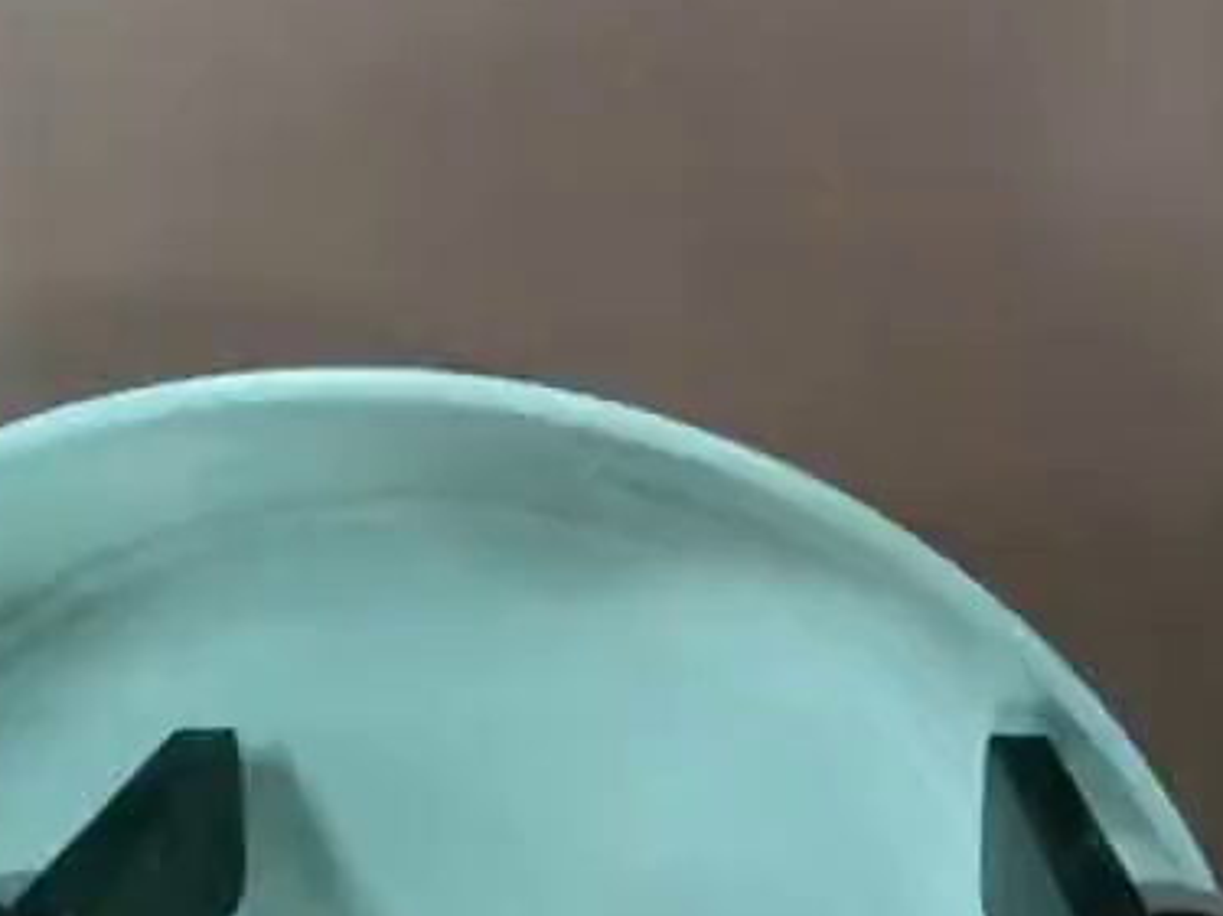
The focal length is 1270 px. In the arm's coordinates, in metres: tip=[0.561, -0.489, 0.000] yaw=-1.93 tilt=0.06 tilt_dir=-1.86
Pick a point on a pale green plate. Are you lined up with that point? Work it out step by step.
Pale green plate: pixel (611, 715)
Where the gripper would land: (620, 750)
Error right in the image ≈ 0.000 m
Error up in the image ≈ 0.006 m
Image right, in the arm's axes = (cos(yaw), sin(yaw)) = (cos(-1.93), sin(-1.93)) = (-0.352, -0.936)
Image up, in the arm's axes = (-sin(yaw), cos(yaw)) = (0.936, -0.352)
Move = error right · image right + error up · image up = 0.000 · (-0.352, -0.936) + 0.006 · (0.936, -0.352) = (0.006, -0.002) m
Target = tip + move = (0.561, -0.489) + (0.006, -0.002) = (0.567, -0.491) m
Length of the move = √(0.006² + (-0.002)²) = 0.006 m
Lined up (within 0.02 m)? 0.006 < 0.02, so yes
